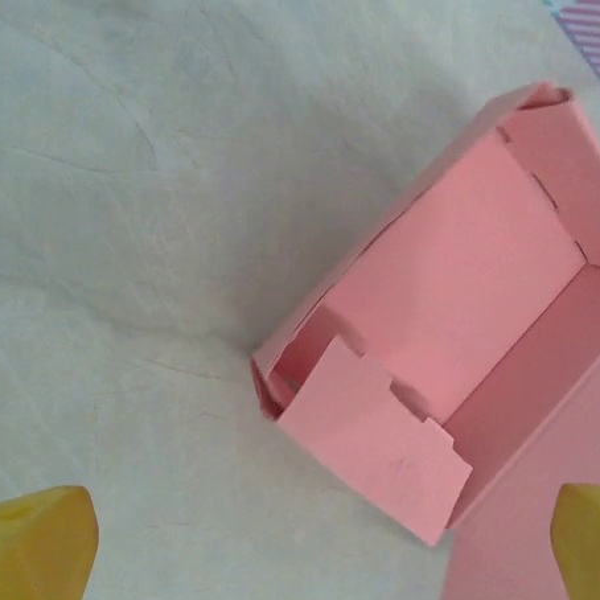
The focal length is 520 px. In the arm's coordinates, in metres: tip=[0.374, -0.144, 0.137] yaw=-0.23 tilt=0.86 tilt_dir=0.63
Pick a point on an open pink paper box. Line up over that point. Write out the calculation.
Open pink paper box: pixel (472, 304)
Where the gripper would land: (124, 459)
Error right in the picture ≈ 0.141 m
Error up in the picture ≈ 0.064 m
Picture right, in the arm's axes = (cos(yaw), sin(yaw)) = (cos(-0.23), sin(-0.23)) = (0.974, -0.228)
Picture up, in the arm's axes = (-sin(yaw), cos(yaw)) = (0.228, 0.974)
Move = error right × picture right + error up × picture up = 0.141 × (0.974, -0.228) + 0.064 × (0.228, 0.974) = (0.152, 0.030) m
Goal = tip + move = (0.374, -0.144) + (0.152, 0.030) = (0.526, -0.114) m
Length of the move = √(0.152² + 0.030²) = 0.155 m
Lined up before moving (within 0.02 m)? 0.155 ≥ 0.02, so no
